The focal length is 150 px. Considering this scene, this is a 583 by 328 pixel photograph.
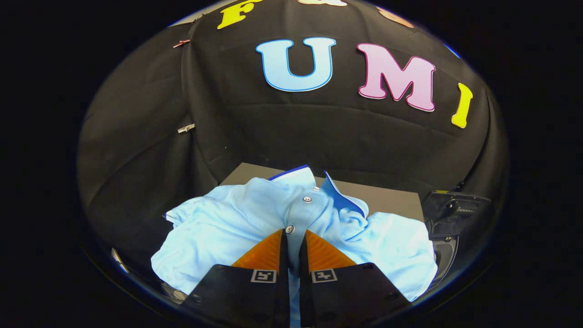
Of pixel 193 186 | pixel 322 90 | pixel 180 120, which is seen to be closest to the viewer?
pixel 322 90

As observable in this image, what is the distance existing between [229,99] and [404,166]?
1050 mm

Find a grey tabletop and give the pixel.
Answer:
(387, 196)

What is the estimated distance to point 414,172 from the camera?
2.142 feet

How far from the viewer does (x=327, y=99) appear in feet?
1.863

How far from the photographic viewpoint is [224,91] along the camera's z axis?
620 millimetres

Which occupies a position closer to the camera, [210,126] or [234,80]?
[234,80]

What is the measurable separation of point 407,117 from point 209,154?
3.900ft

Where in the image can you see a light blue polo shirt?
(228, 222)

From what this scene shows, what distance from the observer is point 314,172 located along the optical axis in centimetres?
86.6

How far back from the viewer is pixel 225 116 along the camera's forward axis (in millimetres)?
735

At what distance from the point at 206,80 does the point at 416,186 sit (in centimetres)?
148.2

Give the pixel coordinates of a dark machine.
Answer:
(456,213)

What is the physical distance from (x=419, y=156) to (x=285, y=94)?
2.586ft

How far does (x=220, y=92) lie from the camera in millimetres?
626

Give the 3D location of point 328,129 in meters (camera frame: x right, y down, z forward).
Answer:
(0.156, -0.206, 0.667)

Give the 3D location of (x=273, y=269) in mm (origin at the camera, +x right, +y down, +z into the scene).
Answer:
(-15, 76, 72)

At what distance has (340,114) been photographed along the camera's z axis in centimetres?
60.0

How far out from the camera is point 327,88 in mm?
532

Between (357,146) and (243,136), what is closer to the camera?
(357,146)
